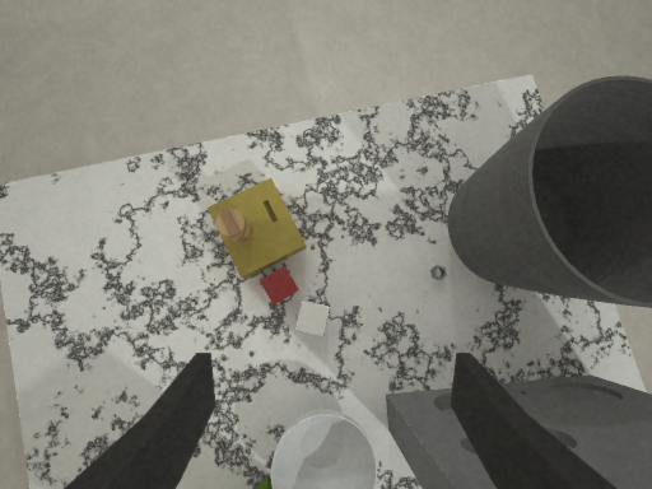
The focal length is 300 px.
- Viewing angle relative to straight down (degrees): 8°
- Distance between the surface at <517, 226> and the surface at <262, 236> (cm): 19.2 cm
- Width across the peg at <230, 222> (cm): 2.1 cm
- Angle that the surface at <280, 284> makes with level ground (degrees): 0°
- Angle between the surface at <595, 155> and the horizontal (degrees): 84°
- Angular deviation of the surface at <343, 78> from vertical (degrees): 90°
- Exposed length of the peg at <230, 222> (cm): 3.9 cm
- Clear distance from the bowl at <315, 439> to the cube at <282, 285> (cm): 9.1 cm
